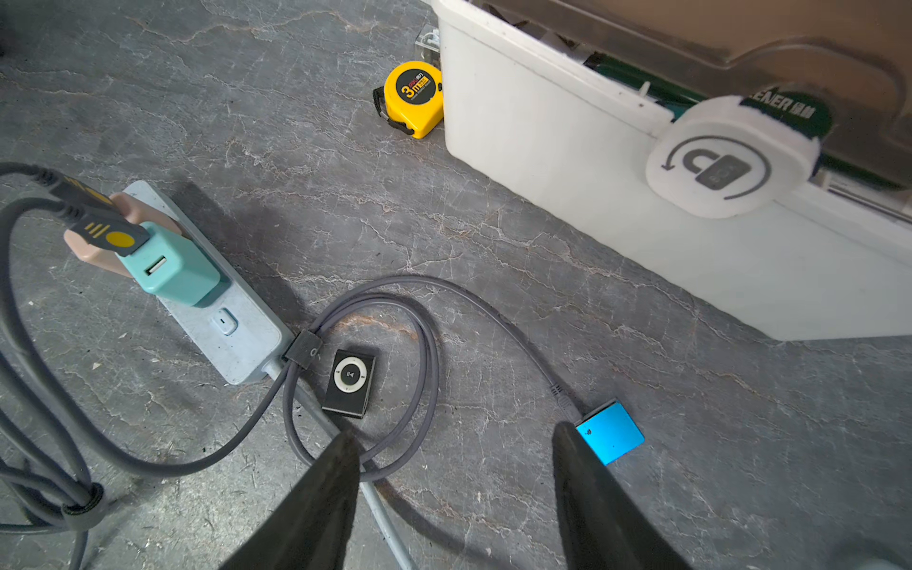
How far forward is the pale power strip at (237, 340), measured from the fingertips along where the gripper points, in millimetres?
111 mm
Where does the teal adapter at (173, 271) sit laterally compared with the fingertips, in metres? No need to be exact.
Left by 0.16 m
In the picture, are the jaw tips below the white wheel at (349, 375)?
Yes
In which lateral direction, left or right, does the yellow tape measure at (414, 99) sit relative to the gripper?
Left
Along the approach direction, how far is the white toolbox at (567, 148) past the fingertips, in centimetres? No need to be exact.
14 cm
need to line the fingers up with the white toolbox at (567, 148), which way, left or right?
Right
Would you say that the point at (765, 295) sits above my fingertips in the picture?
Yes
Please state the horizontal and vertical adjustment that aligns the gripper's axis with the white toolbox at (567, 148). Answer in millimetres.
Right by 69 mm and up by 66 mm
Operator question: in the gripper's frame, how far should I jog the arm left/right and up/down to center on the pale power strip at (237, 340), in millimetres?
Left by 144 mm and down by 44 mm
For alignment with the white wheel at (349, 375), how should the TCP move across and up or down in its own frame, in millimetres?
Left by 72 mm and down by 72 mm
